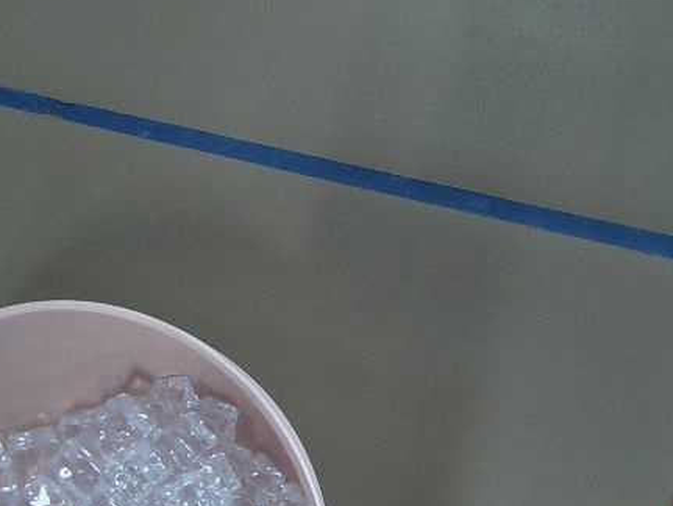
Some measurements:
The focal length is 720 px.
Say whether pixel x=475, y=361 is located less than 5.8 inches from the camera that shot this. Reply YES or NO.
NO
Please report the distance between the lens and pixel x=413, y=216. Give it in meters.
It's about 0.343 meters away.
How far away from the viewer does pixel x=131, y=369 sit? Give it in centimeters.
About 33.4 centimeters from the camera.
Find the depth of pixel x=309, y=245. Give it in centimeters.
Roughly 35.0 centimeters from the viewpoint.
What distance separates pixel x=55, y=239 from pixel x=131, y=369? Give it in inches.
It comes to 3.4 inches.
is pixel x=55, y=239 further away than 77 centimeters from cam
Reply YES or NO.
NO
